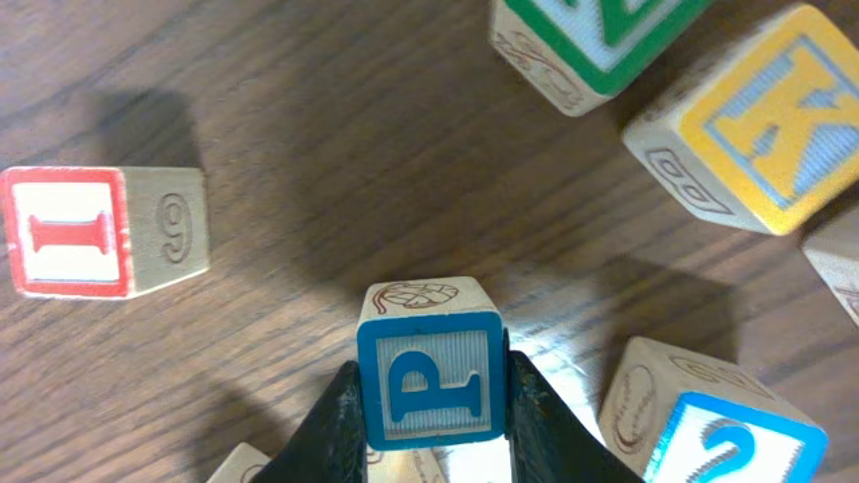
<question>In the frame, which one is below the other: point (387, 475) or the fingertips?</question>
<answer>Point (387, 475) appears below the fingertips in the frame.</answer>
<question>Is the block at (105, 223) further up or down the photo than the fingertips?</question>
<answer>The block at (105, 223) is further up in the photo.</answer>
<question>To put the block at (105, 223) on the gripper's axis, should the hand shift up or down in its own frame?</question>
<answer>In the tool frame, pointing straight at the block at (105, 223) requires the gripper to move up.</answer>
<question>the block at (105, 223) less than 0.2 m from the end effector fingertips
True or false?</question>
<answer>True.</answer>
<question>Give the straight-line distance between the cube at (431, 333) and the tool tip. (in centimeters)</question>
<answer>The fingertips are 1.8 cm from the cube at (431, 333).</answer>
